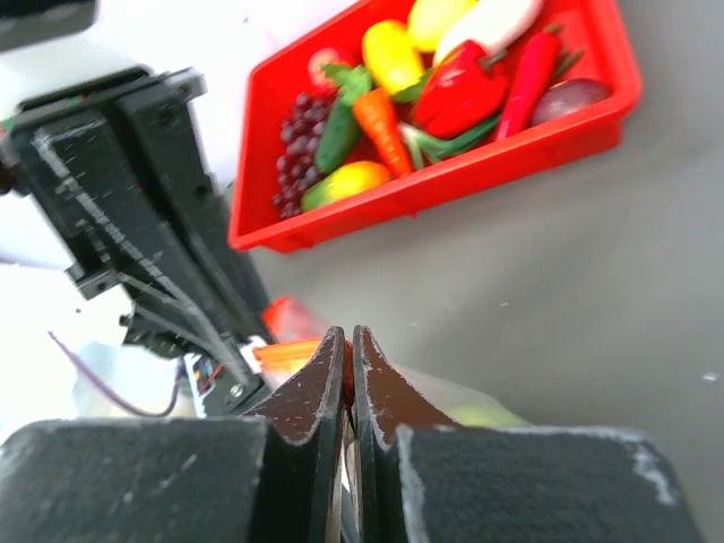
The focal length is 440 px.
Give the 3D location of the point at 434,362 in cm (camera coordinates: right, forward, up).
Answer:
(7.0, 42.5, -8.3)

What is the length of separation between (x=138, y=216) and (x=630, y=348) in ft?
1.138

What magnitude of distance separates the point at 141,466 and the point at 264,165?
59.0cm

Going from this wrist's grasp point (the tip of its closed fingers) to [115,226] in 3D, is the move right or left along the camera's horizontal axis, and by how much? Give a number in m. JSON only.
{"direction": "left", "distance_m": 0.089}

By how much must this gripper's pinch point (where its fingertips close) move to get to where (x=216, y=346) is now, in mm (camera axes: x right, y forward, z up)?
(-60, 45, -11)

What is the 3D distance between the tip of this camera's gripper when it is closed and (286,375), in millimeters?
42

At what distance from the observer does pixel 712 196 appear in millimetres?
339

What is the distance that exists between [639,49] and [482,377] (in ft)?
1.109

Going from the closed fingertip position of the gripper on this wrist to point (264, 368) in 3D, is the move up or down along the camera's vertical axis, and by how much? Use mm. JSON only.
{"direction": "down", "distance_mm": 20}

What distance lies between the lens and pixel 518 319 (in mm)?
392

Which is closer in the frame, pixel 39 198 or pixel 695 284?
pixel 39 198

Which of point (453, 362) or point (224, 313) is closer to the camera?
point (224, 313)

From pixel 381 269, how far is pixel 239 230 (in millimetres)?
182

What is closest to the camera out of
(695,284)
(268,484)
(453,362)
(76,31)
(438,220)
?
(268,484)

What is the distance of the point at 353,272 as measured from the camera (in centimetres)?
51.4

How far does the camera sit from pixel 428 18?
0.489 meters

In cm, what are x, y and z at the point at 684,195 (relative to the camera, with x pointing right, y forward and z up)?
(25.8, 35.0, 6.4)

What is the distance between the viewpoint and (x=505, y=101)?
1.400 feet

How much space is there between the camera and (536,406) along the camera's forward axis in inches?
14.25

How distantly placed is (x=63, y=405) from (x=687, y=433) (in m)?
0.833

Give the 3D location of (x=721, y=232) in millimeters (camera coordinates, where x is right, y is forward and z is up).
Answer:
(270, 329, 32)

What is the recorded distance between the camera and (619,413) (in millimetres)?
329

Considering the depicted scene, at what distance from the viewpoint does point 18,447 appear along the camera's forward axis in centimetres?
3.3

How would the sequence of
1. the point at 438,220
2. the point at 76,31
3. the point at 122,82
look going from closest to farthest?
the point at 76,31, the point at 122,82, the point at 438,220

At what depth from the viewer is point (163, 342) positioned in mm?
484

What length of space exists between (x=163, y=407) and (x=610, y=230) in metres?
0.594

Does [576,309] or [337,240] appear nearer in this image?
[576,309]
